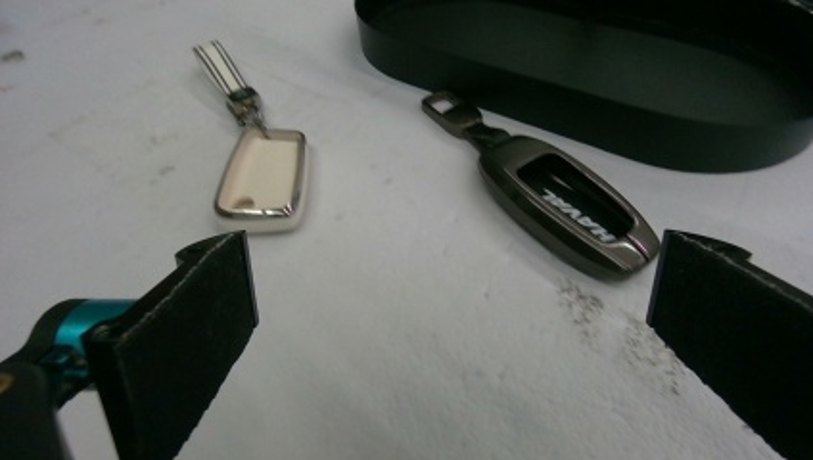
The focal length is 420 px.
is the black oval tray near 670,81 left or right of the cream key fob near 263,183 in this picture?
right
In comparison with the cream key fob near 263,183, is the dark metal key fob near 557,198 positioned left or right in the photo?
right
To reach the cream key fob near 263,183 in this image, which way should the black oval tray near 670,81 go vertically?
down
